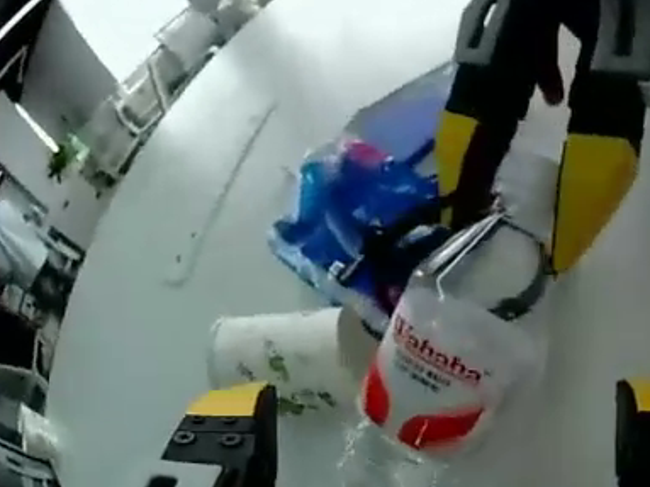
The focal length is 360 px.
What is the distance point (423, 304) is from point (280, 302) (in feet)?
0.618

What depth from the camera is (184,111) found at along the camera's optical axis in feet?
2.758

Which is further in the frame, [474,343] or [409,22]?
[409,22]

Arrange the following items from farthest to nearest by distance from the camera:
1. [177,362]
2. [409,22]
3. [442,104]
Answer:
[409,22] > [177,362] > [442,104]

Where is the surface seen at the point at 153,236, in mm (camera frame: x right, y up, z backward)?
(-271, 9, -515)

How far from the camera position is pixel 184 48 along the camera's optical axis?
1888mm

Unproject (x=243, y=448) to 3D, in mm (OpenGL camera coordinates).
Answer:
(-25, -53, -83)

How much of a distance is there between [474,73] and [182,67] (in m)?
2.286

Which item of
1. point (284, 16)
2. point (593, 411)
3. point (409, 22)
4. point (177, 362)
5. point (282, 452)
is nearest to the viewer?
point (593, 411)

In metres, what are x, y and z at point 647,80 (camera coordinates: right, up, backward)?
(0.090, 0.050, -0.065)

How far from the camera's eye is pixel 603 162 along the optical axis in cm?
7.9

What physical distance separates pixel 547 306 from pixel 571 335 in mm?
22

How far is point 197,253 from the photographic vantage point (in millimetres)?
404

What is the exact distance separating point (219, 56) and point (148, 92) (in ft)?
6.810

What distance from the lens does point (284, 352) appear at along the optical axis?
0.606 feet

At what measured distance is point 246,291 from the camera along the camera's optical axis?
1.046 ft

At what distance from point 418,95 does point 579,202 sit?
0.258 m

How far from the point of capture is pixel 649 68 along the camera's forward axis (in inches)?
2.51

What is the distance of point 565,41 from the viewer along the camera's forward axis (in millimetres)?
262

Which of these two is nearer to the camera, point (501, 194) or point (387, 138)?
point (501, 194)

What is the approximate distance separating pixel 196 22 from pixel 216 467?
8.331 ft

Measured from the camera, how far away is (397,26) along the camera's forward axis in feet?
1.503

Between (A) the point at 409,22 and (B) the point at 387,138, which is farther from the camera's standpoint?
(A) the point at 409,22
